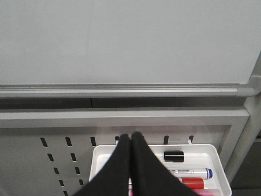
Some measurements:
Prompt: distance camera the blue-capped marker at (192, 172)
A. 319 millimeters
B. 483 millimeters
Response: A

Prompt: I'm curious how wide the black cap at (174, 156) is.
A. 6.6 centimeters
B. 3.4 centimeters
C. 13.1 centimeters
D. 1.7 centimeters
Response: D

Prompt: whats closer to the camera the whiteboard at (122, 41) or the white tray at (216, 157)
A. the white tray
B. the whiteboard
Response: B

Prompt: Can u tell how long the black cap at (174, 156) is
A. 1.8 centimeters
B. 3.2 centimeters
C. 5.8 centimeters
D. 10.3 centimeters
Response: B

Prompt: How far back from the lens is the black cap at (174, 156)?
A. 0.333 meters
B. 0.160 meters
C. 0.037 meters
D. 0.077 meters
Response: A

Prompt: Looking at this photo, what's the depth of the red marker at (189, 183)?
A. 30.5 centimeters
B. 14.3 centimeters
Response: A

